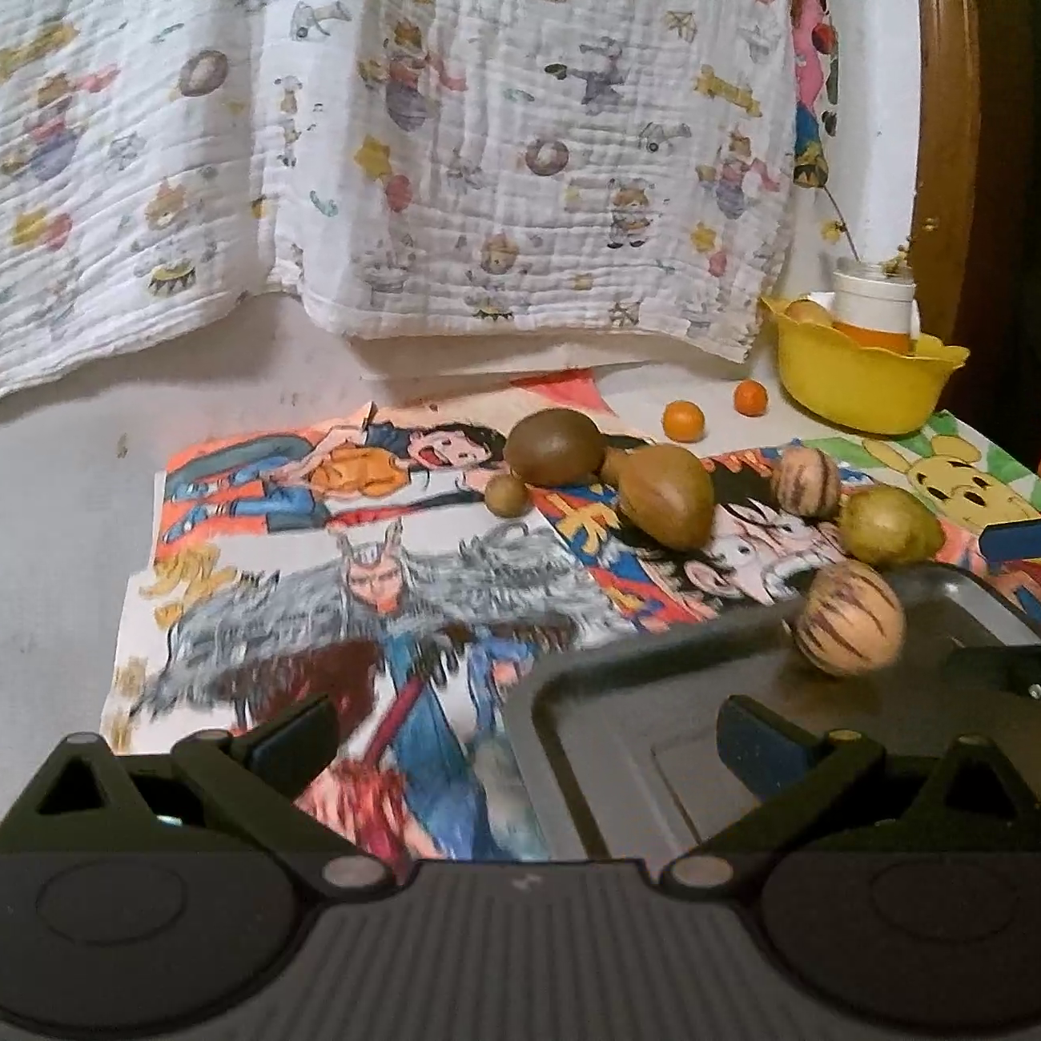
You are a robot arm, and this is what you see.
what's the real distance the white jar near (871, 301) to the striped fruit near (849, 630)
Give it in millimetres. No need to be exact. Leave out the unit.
384
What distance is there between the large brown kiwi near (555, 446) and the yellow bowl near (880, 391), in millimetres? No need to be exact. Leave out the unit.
325
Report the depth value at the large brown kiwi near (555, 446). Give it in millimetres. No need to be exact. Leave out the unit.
387
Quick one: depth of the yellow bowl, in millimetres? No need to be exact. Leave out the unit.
463
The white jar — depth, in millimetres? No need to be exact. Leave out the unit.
449
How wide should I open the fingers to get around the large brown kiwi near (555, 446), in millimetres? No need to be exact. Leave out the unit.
68
